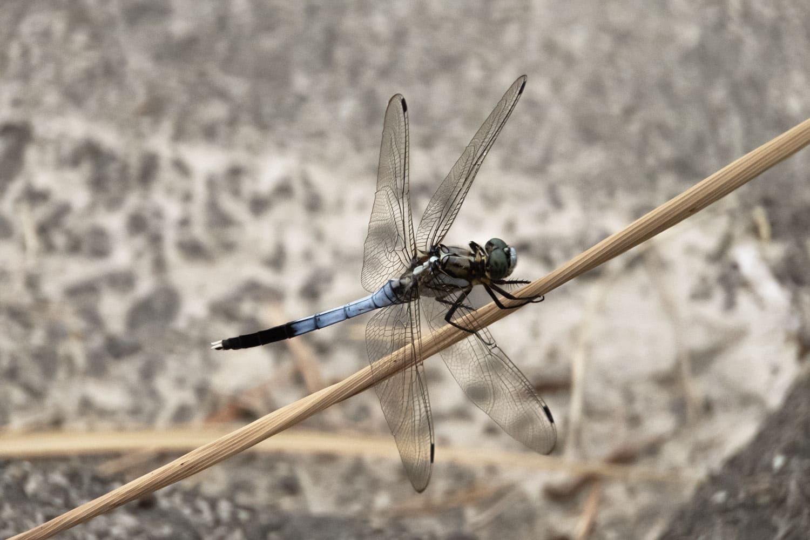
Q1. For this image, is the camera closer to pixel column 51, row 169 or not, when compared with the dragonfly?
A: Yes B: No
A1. B

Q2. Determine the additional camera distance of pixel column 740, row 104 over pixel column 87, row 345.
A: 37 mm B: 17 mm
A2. A

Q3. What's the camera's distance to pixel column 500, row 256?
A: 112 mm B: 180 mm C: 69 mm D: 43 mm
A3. B

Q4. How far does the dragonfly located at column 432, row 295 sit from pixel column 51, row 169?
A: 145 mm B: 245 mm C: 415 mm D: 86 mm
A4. D

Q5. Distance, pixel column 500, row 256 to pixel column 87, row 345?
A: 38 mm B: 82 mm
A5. B

